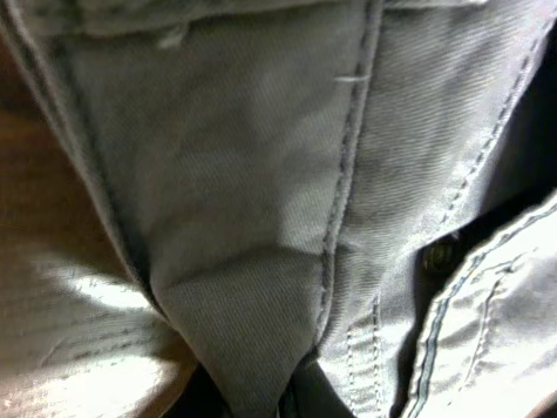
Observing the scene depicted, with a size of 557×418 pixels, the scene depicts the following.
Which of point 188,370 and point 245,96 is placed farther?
point 188,370

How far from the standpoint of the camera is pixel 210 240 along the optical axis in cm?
7.7

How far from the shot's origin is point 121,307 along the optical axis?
3.06 inches

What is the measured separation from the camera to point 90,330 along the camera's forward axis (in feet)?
0.25

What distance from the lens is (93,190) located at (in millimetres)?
64

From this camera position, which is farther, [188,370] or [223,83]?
[188,370]

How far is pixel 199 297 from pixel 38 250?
1.22 inches

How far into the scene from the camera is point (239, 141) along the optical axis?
0.231ft

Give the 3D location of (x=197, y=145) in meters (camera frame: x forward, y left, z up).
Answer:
(0.069, 0.015, 0.012)

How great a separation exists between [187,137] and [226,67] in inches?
0.55

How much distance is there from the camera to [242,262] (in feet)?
0.26

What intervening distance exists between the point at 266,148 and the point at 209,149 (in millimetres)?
11

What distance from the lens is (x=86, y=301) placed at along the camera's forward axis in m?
0.07

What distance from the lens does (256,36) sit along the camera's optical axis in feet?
0.21

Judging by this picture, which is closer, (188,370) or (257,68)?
(257,68)

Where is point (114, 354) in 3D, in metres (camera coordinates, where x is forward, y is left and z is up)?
(0.082, 0.037, -0.032)

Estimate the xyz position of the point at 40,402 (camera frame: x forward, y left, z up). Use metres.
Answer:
(0.077, 0.051, -0.041)

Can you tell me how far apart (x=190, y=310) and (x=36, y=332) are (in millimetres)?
29

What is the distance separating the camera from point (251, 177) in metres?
0.07

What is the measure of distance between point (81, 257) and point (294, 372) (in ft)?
0.15

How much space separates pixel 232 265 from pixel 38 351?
0.04 m
